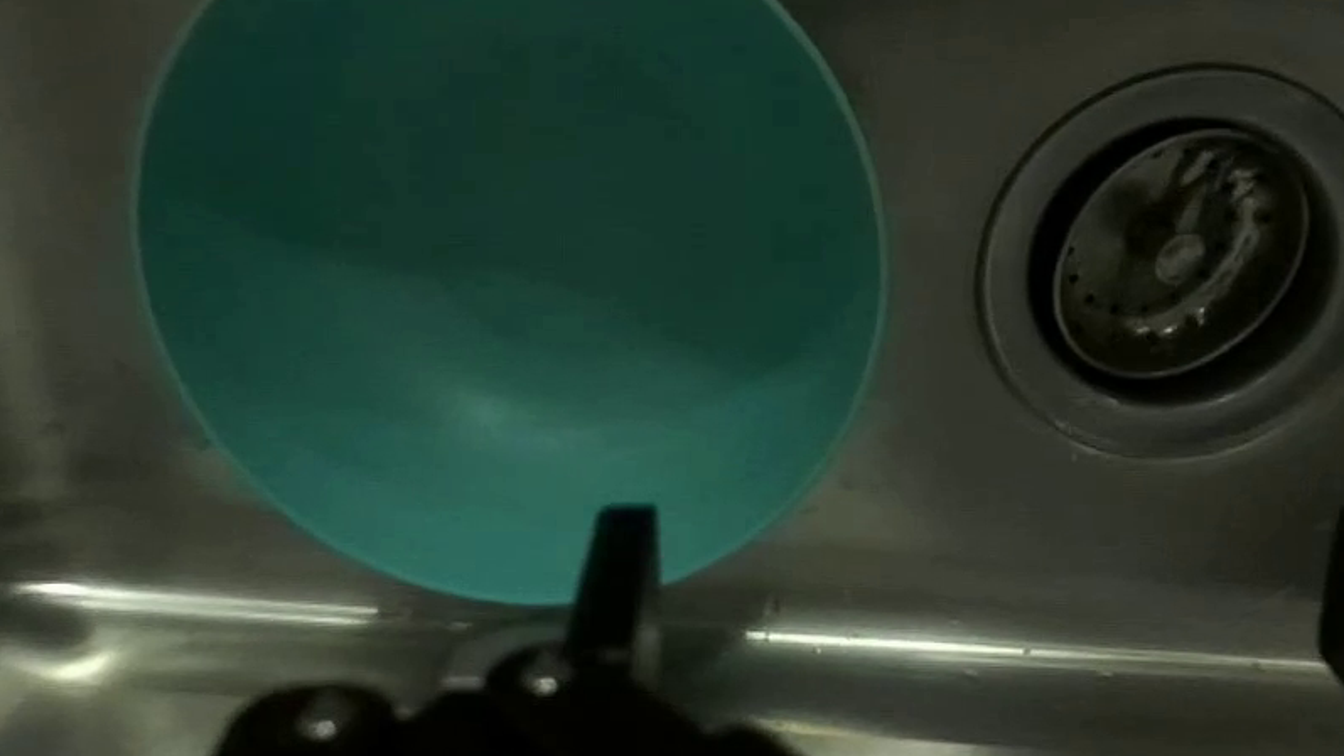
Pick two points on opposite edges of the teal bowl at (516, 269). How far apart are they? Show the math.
Actual span ~ 17.3 cm
Edges: (150, 310), (868, 162)
Apparent span = sqrt((868 - 150)**2 + (310 - 162)**2) = 733 px
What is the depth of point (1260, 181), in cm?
35.2
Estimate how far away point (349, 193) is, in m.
0.328
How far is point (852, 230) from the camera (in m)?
0.299
